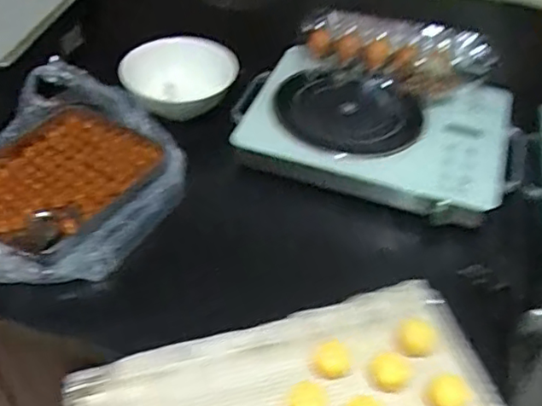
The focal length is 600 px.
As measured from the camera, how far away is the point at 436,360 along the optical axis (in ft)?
1.580

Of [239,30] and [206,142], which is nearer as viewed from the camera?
[206,142]

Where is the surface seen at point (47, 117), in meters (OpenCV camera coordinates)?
(-0.331, -0.127, 0.873)

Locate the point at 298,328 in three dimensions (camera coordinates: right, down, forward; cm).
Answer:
(2.2, 10.3, 48.8)

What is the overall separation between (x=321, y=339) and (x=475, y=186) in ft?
1.260

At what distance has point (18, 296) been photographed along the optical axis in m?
0.708

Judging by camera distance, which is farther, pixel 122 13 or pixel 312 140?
pixel 122 13

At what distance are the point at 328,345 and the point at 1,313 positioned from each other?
0.438 meters

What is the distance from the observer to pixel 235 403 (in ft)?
1.487

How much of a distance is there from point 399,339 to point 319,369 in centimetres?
7.2

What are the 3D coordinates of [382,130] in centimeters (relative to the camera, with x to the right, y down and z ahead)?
(16.3, -10.6, 87.6)

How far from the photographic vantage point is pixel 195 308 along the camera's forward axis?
2.520 ft

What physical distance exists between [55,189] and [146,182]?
124mm

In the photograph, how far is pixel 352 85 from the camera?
920mm

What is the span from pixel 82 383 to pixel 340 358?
7.97 inches

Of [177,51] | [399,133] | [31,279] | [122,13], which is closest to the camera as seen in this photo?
[31,279]

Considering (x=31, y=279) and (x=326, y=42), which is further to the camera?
(x=326, y=42)

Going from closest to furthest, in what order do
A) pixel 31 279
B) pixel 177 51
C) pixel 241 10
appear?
1. pixel 31 279
2. pixel 177 51
3. pixel 241 10

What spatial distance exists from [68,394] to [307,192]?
17.60 inches

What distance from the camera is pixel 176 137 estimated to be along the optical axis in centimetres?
87.9

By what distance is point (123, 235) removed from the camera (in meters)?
0.741

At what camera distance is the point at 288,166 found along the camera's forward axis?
807mm

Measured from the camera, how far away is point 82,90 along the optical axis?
2.818ft
